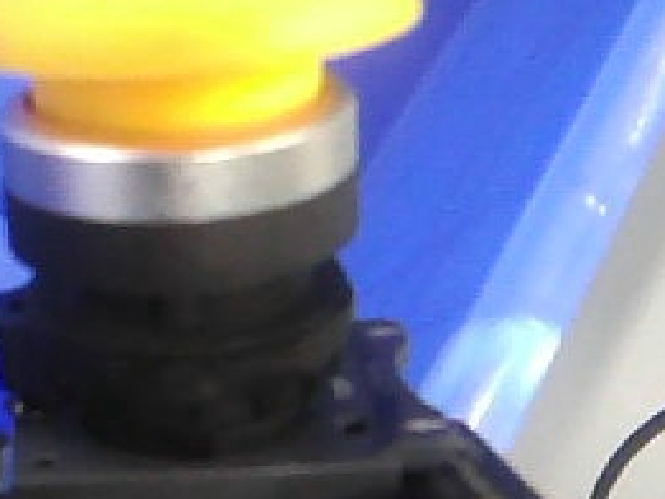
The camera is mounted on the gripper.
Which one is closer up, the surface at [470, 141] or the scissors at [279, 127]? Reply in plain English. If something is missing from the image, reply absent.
absent
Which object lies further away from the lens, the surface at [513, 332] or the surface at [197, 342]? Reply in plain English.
The surface at [513, 332] is more distant.
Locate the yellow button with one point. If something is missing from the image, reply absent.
[177, 11]
